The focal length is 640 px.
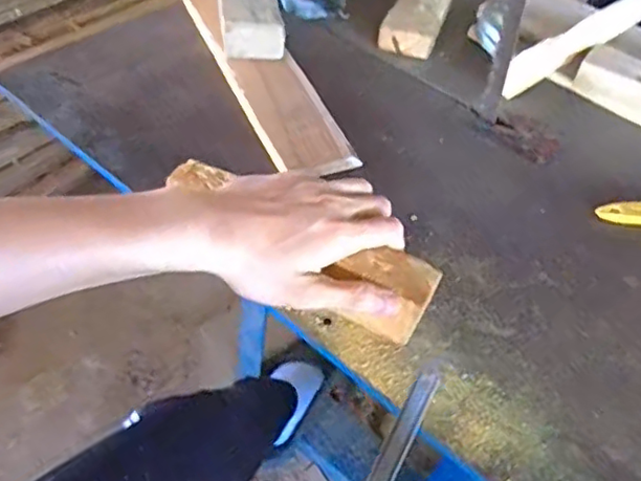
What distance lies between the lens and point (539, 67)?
667mm

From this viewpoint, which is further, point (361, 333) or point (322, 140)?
point (322, 140)

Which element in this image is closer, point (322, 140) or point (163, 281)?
point (322, 140)

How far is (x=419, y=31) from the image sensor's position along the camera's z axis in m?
0.691

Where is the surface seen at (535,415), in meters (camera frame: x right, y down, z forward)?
(0.141, 0.114, 0.432)

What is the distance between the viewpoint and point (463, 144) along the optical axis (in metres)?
0.614

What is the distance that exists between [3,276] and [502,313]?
1.105 feet

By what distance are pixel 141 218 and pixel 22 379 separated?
3.250ft

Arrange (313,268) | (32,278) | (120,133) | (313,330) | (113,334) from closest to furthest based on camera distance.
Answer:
(32,278) → (313,268) → (313,330) → (120,133) → (113,334)

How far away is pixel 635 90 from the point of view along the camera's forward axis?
641mm

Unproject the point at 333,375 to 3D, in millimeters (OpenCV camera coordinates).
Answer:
(22, 237, 1152)

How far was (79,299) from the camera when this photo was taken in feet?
4.176

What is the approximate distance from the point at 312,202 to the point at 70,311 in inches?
38.67

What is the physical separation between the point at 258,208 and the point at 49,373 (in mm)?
984

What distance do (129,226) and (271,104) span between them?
0.260m

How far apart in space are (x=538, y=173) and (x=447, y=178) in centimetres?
9.0

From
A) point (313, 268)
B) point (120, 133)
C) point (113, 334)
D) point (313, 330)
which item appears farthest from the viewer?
point (113, 334)

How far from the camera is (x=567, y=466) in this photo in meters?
0.410

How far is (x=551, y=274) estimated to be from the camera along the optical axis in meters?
0.508

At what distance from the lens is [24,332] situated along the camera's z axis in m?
1.252

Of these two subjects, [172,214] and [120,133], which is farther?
[120,133]

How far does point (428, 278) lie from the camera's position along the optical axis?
431 millimetres

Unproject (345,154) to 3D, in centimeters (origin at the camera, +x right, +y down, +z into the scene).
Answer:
(2.1, -7.6, 56.1)
